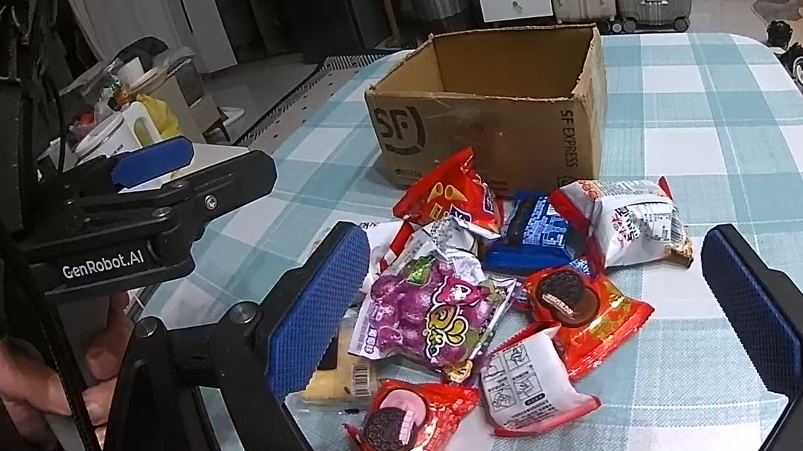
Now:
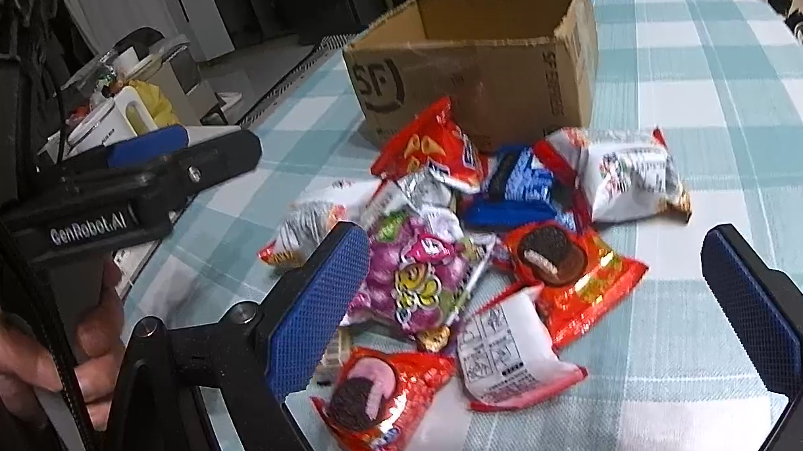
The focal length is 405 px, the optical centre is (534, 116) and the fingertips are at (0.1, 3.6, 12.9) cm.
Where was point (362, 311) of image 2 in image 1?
[393, 347]
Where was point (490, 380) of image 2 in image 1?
[513, 409]
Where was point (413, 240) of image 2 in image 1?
[442, 284]
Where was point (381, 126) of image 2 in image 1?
[399, 166]
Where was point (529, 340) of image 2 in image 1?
[549, 374]
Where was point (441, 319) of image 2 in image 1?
[466, 355]
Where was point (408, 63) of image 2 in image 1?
[430, 112]
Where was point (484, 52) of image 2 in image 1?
[505, 105]
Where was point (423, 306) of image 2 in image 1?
[451, 343]
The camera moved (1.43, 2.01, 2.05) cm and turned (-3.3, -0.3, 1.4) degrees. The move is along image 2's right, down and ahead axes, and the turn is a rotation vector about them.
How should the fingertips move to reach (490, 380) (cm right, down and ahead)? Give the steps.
Same point in image 1: (513, 409)
Lens distortion: too large to triangulate
Estimated depth ≈ 15.8 cm
Right of the camera ≈ -2.1 cm
Down from the camera ≈ 12.3 cm
Offset = (right, down, depth) - fingertips = (-2.1, 12.3, 15.8) - (0.1, 3.6, 12.9) = (-2.2, 8.7, 2.9) cm
Between the fingers? no
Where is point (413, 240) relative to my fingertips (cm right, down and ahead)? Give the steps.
Same point in image 1: (442, 284)
Lens distortion: small
With the camera's turn undone = (442, 284) rotated by (3.3, 0.3, -1.4) degrees = (450, 259)
Parallax in x = 450 - 413 = 37 px
Pixels from centre = 450 - 534 = -84 px
Depth = (focal length · move right - pixels from centre · move ahead) / parallax = (405 · 1.43 - (-84) · 2.05) / 37 = (579.15 - (-172.2)) / 37 = 751.35 / 37 = 20.3 cm
Right of the camera ≈ -6.5 cm
Down from the camera ≈ 6.7 cm
Offset = (right, down, depth) - fingertips = (-6.5, 6.7, 20.3) - (0.1, 3.6, 12.9) = (-6.6, 3.1, 7.4) cm
Between the fingers? no
